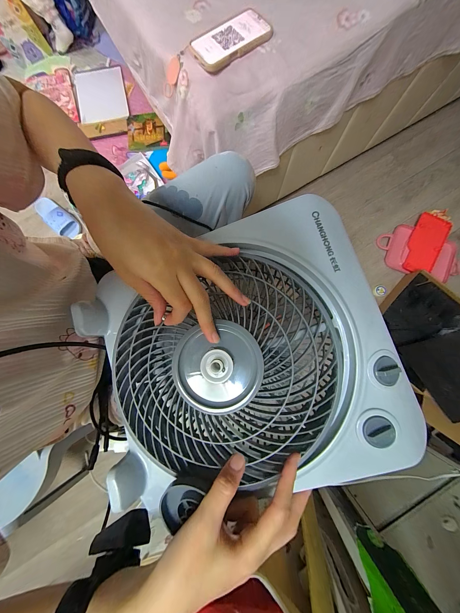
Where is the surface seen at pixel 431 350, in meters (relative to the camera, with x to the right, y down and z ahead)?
(0.716, 0.154, 0.727)

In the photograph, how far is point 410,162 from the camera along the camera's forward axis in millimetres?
905

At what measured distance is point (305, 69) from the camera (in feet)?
1.39

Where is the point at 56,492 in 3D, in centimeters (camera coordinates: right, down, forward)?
(-52.3, 56.2, 65.0)

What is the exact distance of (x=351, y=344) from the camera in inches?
9.15

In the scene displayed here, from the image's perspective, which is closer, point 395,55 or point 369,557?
point 369,557

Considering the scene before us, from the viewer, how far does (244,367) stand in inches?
8.71

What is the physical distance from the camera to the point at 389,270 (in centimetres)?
82.7

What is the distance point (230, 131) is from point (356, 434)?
622 mm

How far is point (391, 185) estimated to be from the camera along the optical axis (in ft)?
2.91

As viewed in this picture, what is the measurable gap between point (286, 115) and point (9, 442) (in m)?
0.73

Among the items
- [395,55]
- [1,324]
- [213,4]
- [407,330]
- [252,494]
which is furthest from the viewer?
[407,330]

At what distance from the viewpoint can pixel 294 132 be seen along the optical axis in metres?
0.53

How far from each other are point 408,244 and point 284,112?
74.3 cm

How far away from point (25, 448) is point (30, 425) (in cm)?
2.4

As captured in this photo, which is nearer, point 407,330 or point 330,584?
point 330,584

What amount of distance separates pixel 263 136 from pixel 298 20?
197 mm

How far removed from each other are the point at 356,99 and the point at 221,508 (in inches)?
34.77

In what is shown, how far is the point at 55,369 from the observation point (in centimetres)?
24.9

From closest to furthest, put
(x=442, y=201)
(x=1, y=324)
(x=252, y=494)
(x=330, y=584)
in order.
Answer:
(x=1, y=324) < (x=252, y=494) < (x=330, y=584) < (x=442, y=201)

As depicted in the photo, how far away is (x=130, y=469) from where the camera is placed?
24.6 centimetres

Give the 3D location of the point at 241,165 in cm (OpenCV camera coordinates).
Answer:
(2.2, -25.5, 37.3)

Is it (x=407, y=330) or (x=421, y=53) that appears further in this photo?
(x=407, y=330)
